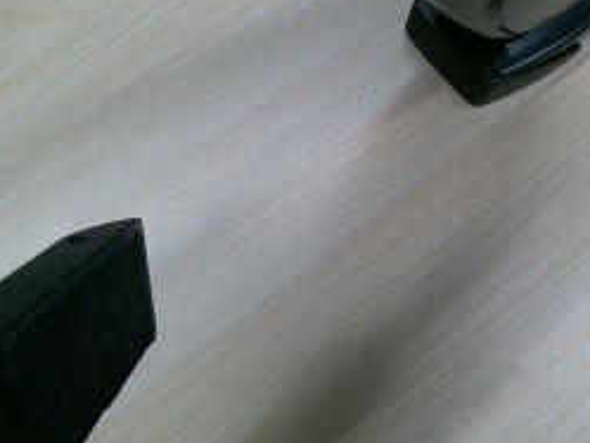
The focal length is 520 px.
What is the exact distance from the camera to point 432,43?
184 mm

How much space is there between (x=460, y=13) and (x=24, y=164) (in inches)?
5.87

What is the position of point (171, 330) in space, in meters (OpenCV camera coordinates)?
(-0.038, 0.034, 0.168)

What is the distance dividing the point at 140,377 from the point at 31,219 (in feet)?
0.21

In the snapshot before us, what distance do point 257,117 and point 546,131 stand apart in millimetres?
106

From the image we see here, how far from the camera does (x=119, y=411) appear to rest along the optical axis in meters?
0.16

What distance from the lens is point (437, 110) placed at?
0.18 meters

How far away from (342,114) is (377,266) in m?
0.06

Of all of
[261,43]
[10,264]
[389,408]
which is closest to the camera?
[389,408]

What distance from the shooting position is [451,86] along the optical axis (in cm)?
18.8

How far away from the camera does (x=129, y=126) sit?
189mm

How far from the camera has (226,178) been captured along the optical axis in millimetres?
182

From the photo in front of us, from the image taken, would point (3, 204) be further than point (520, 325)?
Yes

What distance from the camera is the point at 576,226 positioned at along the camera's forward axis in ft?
0.56

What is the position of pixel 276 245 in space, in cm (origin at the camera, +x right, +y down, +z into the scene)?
(-0.6, 0.8, 17.4)

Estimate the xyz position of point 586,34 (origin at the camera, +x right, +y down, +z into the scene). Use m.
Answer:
(0.116, -0.075, 0.192)

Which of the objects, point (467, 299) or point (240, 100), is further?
point (240, 100)

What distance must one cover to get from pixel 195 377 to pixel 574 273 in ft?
0.42

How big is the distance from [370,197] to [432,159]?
1.05 inches

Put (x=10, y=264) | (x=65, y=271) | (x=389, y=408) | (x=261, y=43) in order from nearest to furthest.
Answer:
1. (x=65, y=271)
2. (x=389, y=408)
3. (x=10, y=264)
4. (x=261, y=43)

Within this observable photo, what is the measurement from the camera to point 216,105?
0.624ft

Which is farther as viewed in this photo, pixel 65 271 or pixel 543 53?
pixel 543 53

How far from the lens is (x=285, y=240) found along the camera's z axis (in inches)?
6.85
